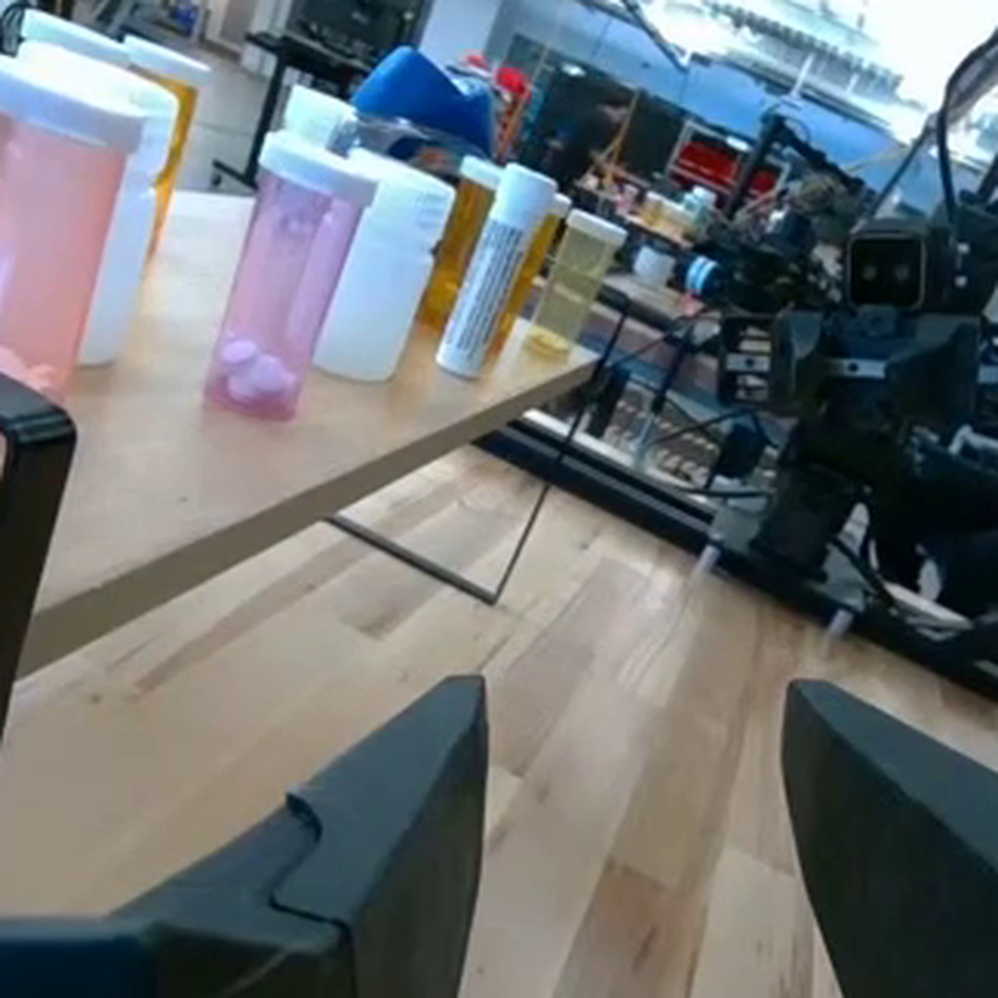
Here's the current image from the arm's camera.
The move that takes the tool tip to the white cap at x=47, y=99, in its own frame, is 0.09 metres left, 0.07 metres up and 0.07 metres forward.
Measured along the approach axis, the fingertips are short of the pink bottle at x=314, y=194 by 0.13 metres.
With respect to the fingers, the pink bottle at x=314, y=194 is located on the left.
In the wrist camera frame, the gripper points at the pink bottle at x=314, y=194 by going up.
From the end effector fingertips to the white bottle at x=388, y=268 it is 0.22 metres.
